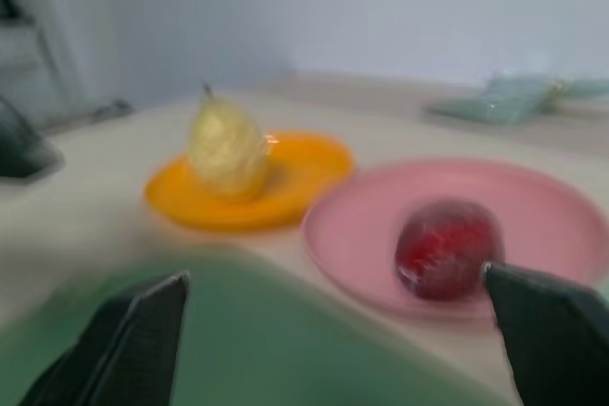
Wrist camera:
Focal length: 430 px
The breadth of the pale yellow pear is about 7 cm.
